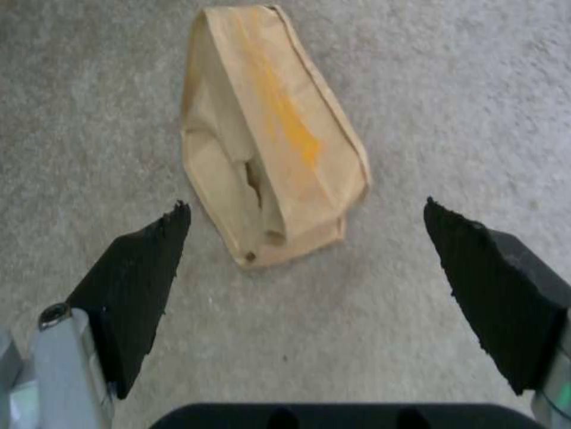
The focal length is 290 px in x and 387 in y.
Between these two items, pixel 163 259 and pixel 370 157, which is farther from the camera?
pixel 370 157

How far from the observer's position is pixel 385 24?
0.280 metres

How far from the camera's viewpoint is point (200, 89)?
0.218 metres

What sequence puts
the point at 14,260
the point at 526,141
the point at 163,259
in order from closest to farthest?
the point at 163,259 < the point at 14,260 < the point at 526,141

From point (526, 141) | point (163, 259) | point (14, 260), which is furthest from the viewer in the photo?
point (526, 141)

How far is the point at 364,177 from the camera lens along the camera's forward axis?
0.197 metres

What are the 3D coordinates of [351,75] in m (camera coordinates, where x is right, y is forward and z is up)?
(0.059, 0.268, 0.094)

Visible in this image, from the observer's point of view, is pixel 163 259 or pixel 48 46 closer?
pixel 163 259

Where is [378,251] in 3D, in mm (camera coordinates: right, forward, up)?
(76, 241, -25)

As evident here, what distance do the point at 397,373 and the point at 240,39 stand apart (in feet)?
0.710

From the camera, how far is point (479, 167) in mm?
259

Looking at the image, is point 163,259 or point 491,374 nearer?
point 163,259

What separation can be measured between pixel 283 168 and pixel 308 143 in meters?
0.024

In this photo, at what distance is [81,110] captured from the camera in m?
0.250

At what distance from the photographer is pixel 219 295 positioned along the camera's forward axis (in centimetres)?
22.9

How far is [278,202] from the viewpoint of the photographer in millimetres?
171

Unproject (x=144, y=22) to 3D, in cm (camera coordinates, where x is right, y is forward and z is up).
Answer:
(-13.3, 26.7, 13.2)

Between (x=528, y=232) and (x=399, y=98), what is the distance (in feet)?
0.464

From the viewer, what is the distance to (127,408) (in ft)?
0.689

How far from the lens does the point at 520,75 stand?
0.277 m

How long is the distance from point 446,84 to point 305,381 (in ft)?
0.775

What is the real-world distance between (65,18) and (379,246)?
12.62 inches

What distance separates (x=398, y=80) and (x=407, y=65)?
15 millimetres
